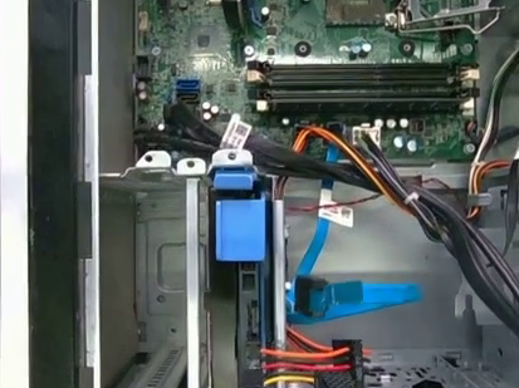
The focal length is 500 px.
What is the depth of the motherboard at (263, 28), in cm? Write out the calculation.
True size ~ 23.1 cm
Edges: (138, 28), (465, 28)
Apparent size = 465 - 138 = 327 px
Depth = focal length * true size / apparent size = 500 * 23.1 / 327 = 35.3 cm
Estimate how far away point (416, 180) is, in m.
0.362
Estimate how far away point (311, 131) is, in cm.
32.7
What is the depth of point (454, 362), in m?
0.363
